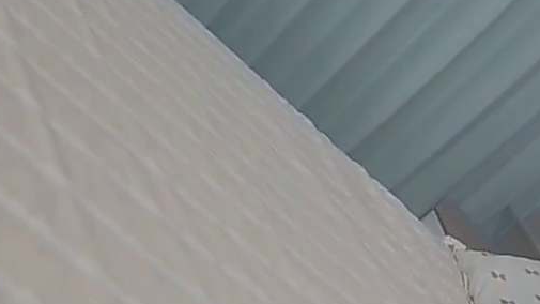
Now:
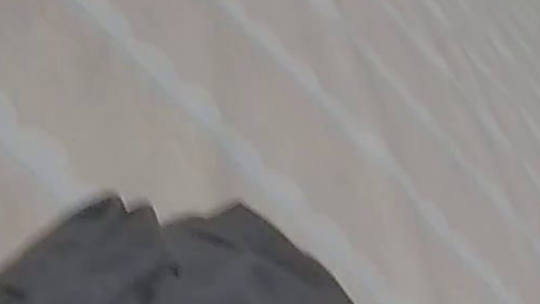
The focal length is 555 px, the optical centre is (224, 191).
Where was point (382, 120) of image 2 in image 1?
[97, 249]
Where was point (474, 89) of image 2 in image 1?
[180, 219]
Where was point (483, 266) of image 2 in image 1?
out of view
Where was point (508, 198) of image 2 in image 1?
[203, 290]
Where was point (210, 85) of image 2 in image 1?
out of view
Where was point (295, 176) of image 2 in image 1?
[32, 288]
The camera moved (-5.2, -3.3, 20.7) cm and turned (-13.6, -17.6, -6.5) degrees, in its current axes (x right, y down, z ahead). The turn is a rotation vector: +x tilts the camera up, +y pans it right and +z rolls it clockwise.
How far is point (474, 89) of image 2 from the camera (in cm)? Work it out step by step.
In image 1: (180, 219)
Lens distortion: too large to triangulate
Depth by eye: about 43.5 cm
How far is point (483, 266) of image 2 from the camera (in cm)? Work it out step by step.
In image 1: out of view, so can't triangulate
Depth by eye: about 32.6 cm
